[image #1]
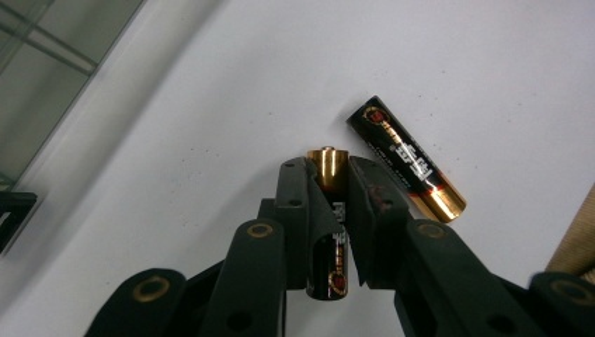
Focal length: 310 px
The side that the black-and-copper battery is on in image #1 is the right.
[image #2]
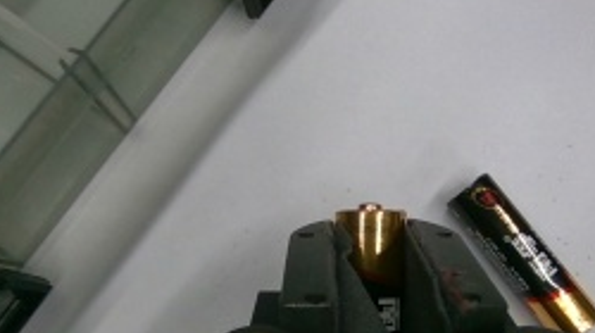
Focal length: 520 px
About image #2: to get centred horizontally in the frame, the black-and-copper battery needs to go left.
